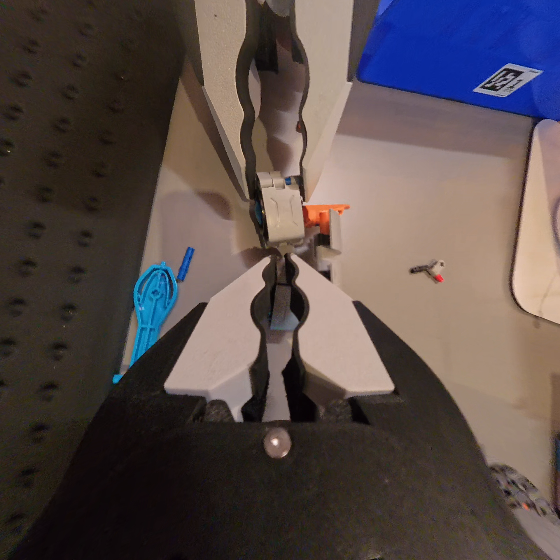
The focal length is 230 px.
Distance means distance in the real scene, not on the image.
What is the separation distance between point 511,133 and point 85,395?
449 mm

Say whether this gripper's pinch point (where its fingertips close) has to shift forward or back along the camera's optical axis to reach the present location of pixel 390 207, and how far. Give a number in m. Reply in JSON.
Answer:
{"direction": "forward", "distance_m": 0.063}

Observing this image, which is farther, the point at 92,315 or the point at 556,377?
the point at 556,377

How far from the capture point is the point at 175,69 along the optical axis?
173 mm

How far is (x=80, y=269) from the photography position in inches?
5.41

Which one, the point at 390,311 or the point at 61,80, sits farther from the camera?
the point at 390,311

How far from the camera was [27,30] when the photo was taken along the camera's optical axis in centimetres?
13.8

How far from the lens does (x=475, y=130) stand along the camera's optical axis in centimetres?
24.7

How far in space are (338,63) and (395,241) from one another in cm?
14.6

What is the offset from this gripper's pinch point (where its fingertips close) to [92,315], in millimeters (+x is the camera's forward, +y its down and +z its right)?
(-14, 36, -111)

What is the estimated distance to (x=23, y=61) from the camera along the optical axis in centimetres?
13.7

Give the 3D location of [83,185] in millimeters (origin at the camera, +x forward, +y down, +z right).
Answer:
(141, -57, -117)

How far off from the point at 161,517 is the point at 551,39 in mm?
343

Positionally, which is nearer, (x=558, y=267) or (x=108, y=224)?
(x=108, y=224)

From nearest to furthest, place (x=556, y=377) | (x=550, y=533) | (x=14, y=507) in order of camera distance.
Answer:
(x=14, y=507), (x=550, y=533), (x=556, y=377)

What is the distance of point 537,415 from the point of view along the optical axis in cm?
23.8

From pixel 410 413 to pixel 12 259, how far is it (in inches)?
7.80

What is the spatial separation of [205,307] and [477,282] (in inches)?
10.44

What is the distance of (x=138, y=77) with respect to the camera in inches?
6.08

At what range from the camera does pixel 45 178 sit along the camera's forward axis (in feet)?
0.446

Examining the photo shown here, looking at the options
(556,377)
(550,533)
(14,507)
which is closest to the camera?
(14,507)

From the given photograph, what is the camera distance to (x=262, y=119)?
7.57 inches

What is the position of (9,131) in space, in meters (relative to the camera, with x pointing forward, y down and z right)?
(0.133, -0.084, -0.153)

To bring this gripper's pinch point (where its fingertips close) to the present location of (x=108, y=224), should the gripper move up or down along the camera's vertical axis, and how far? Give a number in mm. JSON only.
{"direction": "up", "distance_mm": 19}

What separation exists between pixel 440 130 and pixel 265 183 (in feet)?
0.695

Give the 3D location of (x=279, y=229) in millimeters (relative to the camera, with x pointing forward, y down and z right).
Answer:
(152, -33, 0)

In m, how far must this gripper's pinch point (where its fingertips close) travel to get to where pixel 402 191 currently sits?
0.149
